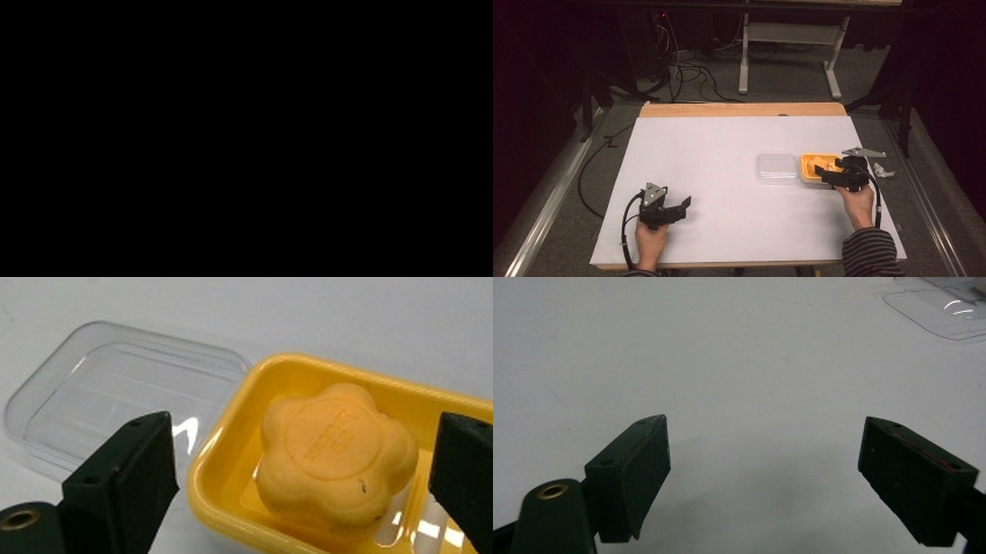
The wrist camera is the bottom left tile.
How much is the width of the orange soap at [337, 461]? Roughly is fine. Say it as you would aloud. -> Six centimetres.
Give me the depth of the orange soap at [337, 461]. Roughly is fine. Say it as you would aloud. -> Fourteen centimetres.
